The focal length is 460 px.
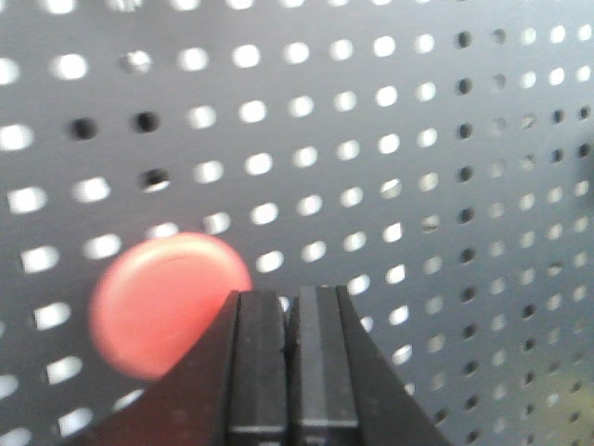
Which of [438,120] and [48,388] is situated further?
[438,120]

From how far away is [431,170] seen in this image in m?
0.171

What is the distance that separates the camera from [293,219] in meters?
0.153

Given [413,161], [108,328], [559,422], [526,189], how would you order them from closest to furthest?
[108,328] < [413,161] < [526,189] < [559,422]

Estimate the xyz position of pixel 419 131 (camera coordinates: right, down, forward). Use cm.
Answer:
(4.8, -2.6, 16.6)

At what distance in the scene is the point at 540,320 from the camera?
0.672ft

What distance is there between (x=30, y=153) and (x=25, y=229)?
20 millimetres

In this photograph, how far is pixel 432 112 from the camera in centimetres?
16.7

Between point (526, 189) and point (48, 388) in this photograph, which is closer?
point (48, 388)

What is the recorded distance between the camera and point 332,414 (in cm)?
7.1

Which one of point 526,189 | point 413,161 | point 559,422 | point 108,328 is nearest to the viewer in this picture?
point 108,328

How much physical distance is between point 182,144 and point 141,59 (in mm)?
26

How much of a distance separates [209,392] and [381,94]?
0.119 m

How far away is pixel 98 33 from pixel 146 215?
5.2 centimetres

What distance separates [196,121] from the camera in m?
0.137

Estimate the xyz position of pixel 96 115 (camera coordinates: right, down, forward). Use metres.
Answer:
(-0.052, -0.024, 0.127)

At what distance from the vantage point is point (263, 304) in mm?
106

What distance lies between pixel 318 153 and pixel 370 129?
2.1 cm

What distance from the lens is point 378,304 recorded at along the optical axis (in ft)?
0.555

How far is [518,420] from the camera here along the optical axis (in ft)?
0.685

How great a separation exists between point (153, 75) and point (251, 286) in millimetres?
72

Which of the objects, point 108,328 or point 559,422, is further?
point 559,422

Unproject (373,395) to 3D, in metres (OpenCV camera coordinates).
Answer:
(0.014, 0.030, 0.073)
